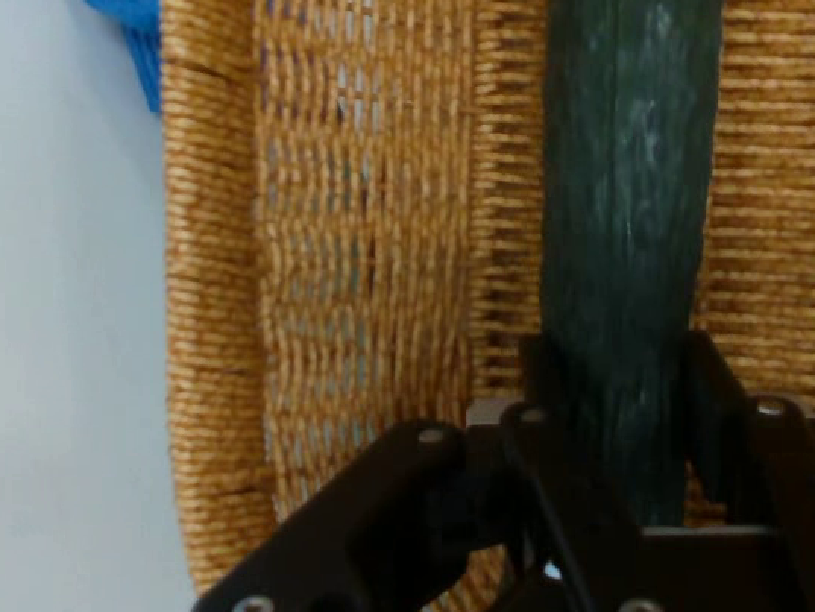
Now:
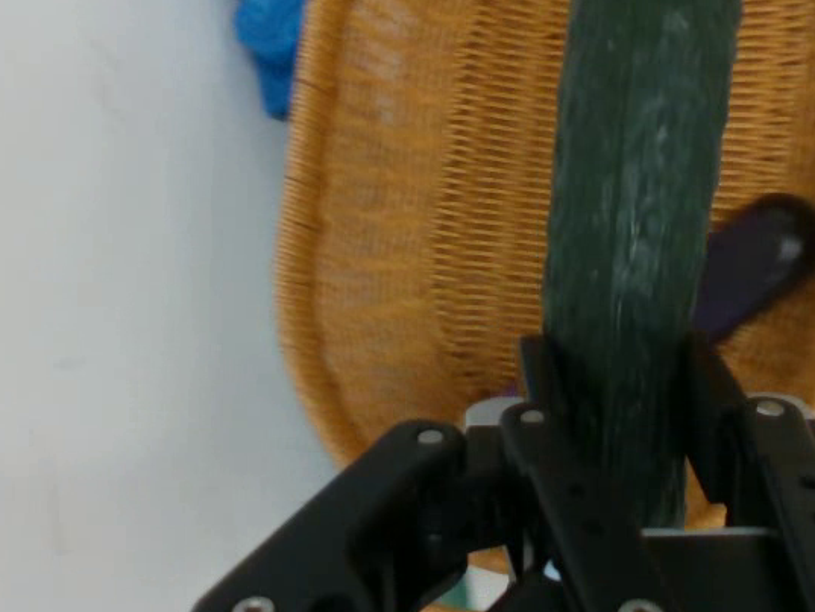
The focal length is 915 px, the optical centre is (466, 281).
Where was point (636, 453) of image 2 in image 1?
moved
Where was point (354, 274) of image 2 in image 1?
[341, 435]
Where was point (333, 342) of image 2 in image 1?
hidden
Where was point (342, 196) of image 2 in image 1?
[297, 289]
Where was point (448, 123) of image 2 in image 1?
[487, 113]
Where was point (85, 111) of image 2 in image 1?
out of view
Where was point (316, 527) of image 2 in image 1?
on the gripper
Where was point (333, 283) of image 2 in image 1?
[301, 466]
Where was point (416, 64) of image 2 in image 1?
[412, 1]
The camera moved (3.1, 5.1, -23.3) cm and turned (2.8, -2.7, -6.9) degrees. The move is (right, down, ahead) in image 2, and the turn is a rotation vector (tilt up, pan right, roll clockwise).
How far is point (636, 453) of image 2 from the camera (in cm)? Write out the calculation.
Same point in image 1: it moved, so can't triangulate
Depth ≈ 18.2 cm
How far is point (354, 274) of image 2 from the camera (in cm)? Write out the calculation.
Same point in image 1: (341, 435)
Lens distortion: small
With the camera's turn undone = (341, 435) rotated by (-2.8, 2.7, 6.9) degrees = (363, 467)
Disparity in y = 467 - 274 = 193 px
Pixels from centre = 467 - 281 = 186 px
Depth = (focal length * move down - pixels from centre * move ahead) / disparity = (915 * 5.1 - 186 * (-23.3)) / 193 = (4666.5 - (-4333.8)) / 193 = 9000.3 / 193 = 46.6 cm
